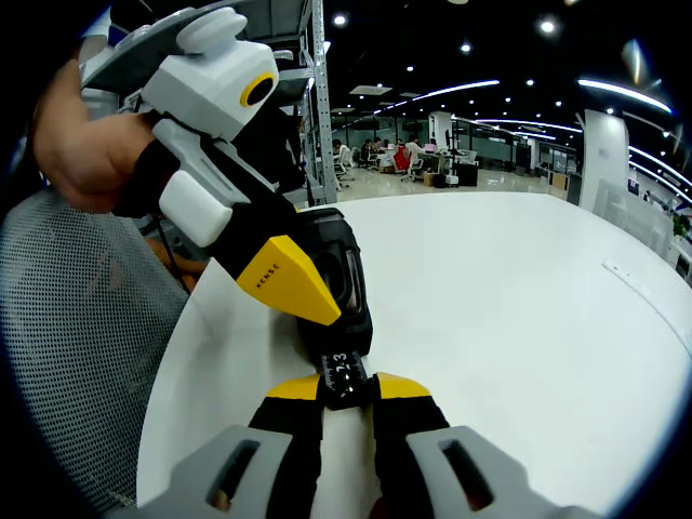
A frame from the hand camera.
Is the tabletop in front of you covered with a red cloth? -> No, the white tabletop is bare.
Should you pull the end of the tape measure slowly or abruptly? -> Slowly
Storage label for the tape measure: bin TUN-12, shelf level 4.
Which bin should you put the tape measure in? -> Bin TUN-12
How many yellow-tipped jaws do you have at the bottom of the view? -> Two jaws
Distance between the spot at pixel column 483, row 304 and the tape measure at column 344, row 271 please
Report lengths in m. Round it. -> 0.13 meters.
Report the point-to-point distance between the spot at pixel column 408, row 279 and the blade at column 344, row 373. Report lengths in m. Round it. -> 0.13 meters.
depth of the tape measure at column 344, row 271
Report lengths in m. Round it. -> 0.13 meters.
